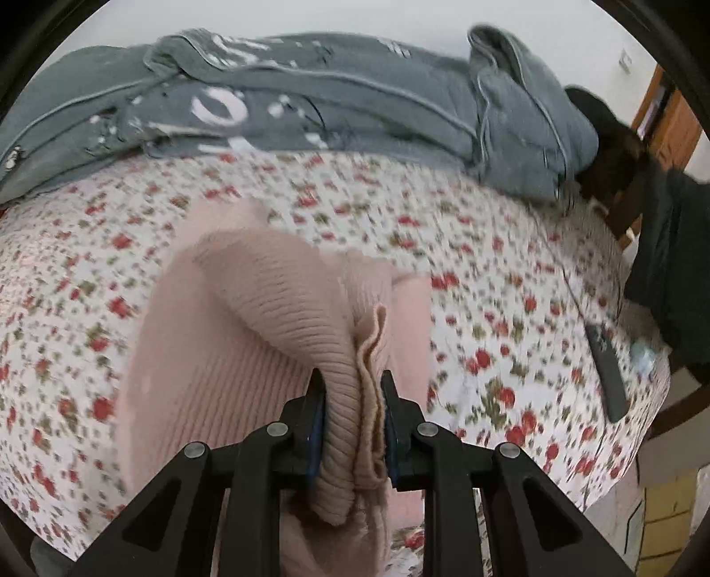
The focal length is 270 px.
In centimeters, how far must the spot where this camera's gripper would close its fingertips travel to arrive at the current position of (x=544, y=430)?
19.9

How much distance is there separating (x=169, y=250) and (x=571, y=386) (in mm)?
449

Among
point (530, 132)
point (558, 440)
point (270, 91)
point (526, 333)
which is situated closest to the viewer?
point (558, 440)

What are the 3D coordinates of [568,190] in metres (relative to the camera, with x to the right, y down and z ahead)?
(0.588, -0.320, 0.510)

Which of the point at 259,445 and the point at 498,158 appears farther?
the point at 498,158

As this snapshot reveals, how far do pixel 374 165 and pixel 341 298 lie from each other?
1.134ft

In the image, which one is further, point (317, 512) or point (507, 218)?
point (507, 218)

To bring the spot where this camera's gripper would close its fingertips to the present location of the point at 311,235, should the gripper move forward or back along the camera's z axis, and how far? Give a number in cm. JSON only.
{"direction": "forward", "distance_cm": 15.1}

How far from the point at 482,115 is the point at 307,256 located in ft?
1.53

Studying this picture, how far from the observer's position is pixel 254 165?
35.1 centimetres

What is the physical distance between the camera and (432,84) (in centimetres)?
33.5

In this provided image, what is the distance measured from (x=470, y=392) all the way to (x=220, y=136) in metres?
0.48

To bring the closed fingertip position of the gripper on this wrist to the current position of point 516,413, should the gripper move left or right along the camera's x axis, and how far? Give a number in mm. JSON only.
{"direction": "right", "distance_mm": 142}

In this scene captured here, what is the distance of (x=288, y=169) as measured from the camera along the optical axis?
1.161 feet

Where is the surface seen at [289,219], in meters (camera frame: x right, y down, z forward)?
(-0.069, -0.101, 0.292)

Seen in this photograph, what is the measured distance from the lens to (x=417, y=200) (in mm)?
356

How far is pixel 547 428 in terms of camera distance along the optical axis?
0.19 m

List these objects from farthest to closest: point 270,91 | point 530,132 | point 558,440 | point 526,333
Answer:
point 530,132 → point 270,91 → point 526,333 → point 558,440

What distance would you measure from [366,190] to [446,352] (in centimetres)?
24.6

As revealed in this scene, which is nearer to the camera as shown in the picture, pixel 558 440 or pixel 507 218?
pixel 558 440

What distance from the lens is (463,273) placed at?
281 mm

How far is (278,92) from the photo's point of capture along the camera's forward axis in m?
0.31

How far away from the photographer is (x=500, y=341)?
9.12 inches

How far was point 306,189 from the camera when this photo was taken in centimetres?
33.1

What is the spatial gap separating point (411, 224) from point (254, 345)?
252 millimetres

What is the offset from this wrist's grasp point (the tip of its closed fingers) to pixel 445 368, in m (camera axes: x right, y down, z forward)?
(0.075, 0.012, 0.073)

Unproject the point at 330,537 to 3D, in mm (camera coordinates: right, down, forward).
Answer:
(-8, 89, 78)
